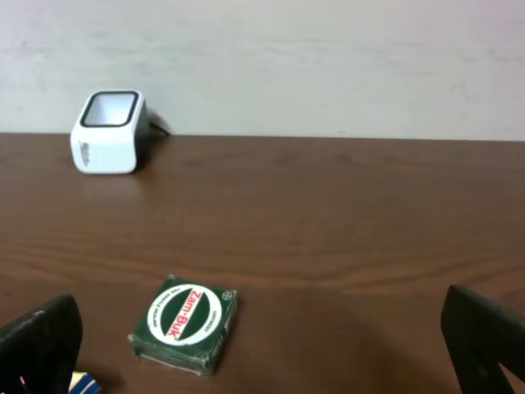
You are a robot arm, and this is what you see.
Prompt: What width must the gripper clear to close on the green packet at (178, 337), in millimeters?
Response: 62 millimeters

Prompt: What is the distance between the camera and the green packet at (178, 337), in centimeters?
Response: 24.9 centimeters

